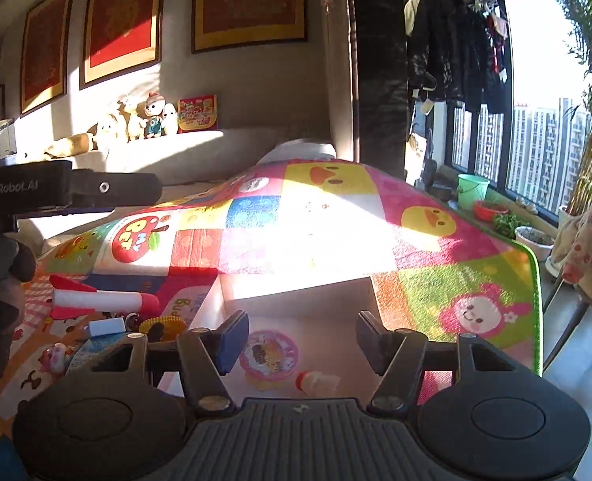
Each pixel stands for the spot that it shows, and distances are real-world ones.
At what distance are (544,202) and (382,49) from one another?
194.4 cm

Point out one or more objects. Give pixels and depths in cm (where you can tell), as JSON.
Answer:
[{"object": "colourful play mat", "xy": [337, 225], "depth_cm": 53.0}, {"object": "red-and-white toy rocket", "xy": [104, 300], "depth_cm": 32.9}, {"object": "tube", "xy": [107, 327], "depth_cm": 29.0}, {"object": "open cardboard box", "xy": [297, 300], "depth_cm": 37.6}, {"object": "pink round-lidded cup", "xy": [268, 354]}, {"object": "small pink toy", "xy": [54, 356]}]

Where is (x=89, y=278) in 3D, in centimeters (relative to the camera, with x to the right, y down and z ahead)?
(-42.6, 7.6, 49.7)

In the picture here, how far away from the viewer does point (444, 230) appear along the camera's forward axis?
20.32 inches

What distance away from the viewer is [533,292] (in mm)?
331

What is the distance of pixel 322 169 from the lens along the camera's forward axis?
70.2 cm

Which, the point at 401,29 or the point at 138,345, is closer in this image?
the point at 138,345

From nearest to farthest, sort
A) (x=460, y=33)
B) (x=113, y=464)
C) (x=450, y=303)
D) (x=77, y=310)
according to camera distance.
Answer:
(x=113, y=464), (x=77, y=310), (x=450, y=303), (x=460, y=33)

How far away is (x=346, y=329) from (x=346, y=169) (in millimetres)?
447

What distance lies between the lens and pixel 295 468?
3.8cm

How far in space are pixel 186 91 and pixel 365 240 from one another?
1601mm

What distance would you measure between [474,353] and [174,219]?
591 millimetres

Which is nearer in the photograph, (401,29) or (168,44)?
(401,29)

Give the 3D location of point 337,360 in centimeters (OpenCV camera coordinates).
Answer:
(4.7, 13.8, 31.8)

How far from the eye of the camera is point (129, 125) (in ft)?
5.216

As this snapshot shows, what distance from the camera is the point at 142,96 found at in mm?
1568

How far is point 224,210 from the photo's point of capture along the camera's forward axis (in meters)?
0.569

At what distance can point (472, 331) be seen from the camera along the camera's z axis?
0.325 m
